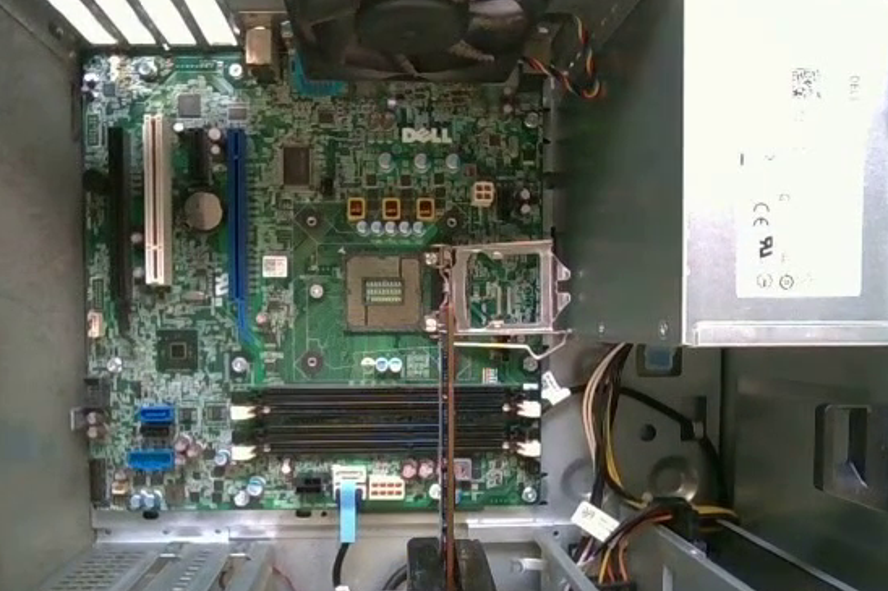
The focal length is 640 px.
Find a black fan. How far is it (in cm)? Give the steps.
Position in the image: (379, 23)
Endpoints: (291, 24), (529, 27)
Size in pixels = sqrt((529 - 291)^2 + (27 - 24)^2) = 238 px
True size: about 8.9 cm
Distance = focal length * true size / size in pixels = 640 * 8.9 / 238 = 23.9 cm
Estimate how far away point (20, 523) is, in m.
0.282
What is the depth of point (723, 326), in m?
0.210
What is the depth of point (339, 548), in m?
0.367
